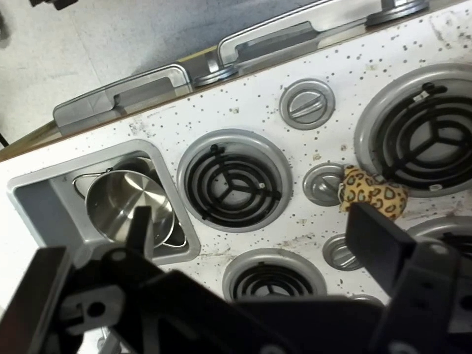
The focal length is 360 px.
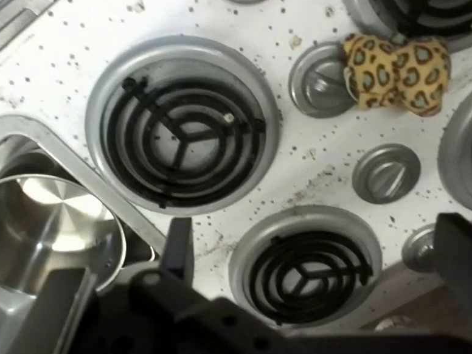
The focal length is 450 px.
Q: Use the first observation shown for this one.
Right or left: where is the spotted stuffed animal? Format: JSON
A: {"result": "right"}
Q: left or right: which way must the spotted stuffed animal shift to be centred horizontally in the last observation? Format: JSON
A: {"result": "left"}
